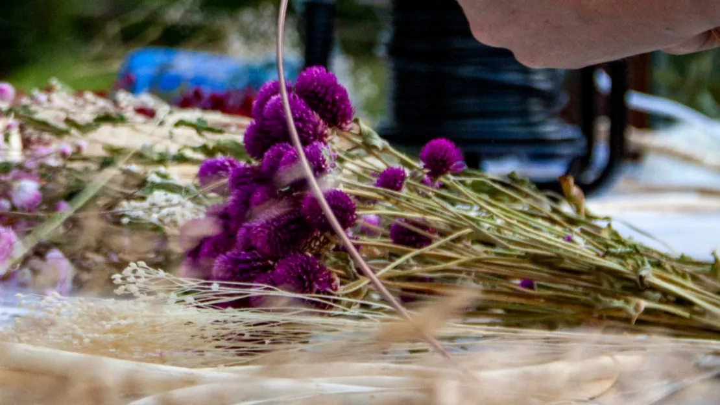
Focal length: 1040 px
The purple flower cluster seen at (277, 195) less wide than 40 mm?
No
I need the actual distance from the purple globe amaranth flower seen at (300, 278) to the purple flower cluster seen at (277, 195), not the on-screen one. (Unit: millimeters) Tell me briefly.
About 37 mm apart.
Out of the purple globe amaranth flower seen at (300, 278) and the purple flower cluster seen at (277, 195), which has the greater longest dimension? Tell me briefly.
The purple flower cluster, in real size.
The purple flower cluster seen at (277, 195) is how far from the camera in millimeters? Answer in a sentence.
The camera is 401 mm from the purple flower cluster seen at (277, 195).
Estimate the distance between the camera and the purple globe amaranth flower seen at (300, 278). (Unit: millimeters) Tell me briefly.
Roughly 383 mm.
